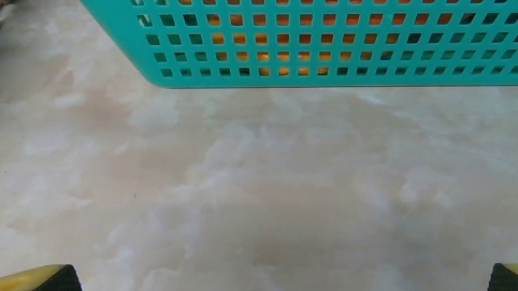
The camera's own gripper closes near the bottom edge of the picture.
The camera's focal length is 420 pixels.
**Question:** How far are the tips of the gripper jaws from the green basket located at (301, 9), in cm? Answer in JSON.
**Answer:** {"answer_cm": 13.0}

